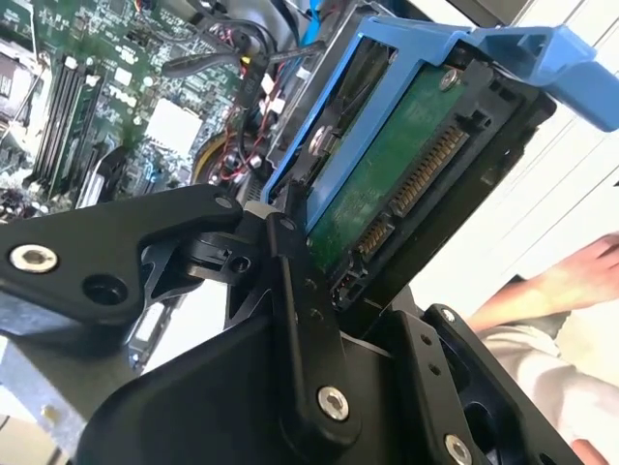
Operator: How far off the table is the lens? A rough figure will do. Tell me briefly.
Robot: The camera is 38cm above the table.
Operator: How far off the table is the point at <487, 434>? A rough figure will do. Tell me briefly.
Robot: Measured up from the table, the point at <487, 434> is at 33cm.
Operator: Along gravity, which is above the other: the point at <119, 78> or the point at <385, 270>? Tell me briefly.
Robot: Of the point at <119, 78> and the point at <385, 270>, the point at <385, 270> is higher.
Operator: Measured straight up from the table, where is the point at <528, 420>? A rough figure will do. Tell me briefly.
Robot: The point at <528, 420> is 33cm above the table.
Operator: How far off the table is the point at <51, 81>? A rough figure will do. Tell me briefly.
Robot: The point at <51, 81> is 0cm above the table.
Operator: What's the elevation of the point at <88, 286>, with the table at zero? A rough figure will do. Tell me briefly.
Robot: Measured up from the table, the point at <88, 286> is at 33cm.
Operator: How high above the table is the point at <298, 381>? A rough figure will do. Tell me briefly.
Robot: The point at <298, 381> is 34cm above the table.
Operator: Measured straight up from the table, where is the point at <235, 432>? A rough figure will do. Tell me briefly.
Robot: Measured up from the table, the point at <235, 432> is at 35cm.
